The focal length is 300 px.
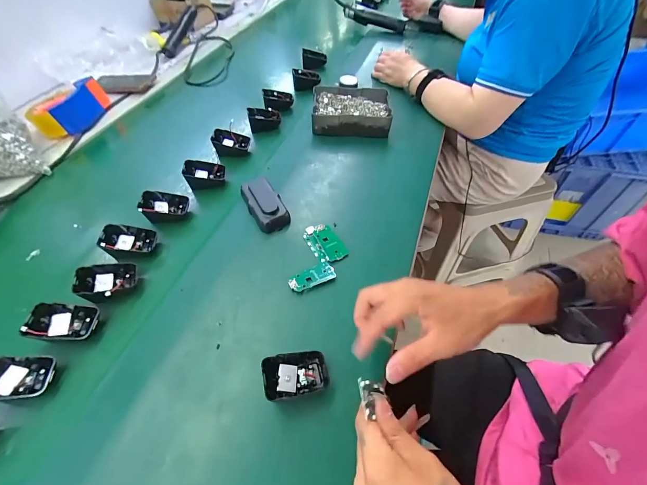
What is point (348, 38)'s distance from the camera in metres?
0.970

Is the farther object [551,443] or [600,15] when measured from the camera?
[600,15]

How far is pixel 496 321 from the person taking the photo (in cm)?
27.4

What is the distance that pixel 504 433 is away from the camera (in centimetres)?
39.6

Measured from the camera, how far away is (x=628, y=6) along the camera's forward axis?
512 millimetres

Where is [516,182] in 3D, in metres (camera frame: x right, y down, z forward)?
(0.485, -0.150, 0.759)

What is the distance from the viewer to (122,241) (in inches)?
17.78

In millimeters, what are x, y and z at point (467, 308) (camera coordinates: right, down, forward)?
(132, 61, 276)

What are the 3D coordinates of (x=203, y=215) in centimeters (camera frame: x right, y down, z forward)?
(-20.1, -4.6, 51.0)

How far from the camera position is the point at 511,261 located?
3.537 feet

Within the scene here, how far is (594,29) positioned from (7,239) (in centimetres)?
108.7

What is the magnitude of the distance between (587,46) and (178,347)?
81.7cm

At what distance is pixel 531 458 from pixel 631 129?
50.16 inches

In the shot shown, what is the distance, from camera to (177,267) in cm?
44.6

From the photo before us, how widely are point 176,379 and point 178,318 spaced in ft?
0.245

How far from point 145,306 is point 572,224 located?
1593 mm

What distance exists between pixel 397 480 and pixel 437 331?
11.6 cm

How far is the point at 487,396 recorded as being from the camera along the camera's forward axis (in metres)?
0.617

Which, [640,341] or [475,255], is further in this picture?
[475,255]

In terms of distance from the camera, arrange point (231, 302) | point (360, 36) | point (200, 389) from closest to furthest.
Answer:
point (200, 389) < point (231, 302) < point (360, 36)

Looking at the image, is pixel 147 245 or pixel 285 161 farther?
pixel 285 161

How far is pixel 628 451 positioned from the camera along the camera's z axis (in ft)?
0.738

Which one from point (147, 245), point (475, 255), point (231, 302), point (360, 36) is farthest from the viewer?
point (475, 255)
